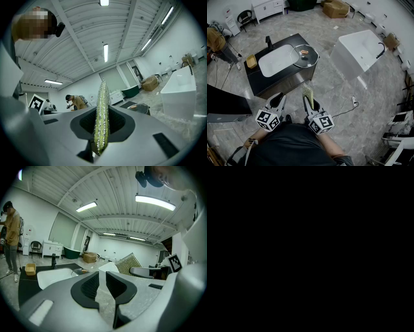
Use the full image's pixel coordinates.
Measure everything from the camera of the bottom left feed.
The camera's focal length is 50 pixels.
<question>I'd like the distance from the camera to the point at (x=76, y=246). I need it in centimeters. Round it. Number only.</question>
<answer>371</answer>
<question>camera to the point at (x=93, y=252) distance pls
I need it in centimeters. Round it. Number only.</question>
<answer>389</answer>
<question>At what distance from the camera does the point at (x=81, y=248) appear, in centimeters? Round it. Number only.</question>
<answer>418</answer>
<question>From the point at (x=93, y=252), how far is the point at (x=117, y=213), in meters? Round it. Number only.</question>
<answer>3.15</answer>
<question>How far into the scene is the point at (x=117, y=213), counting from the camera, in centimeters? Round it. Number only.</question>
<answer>210</answer>
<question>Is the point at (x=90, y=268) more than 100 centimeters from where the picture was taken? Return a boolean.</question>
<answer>True</answer>
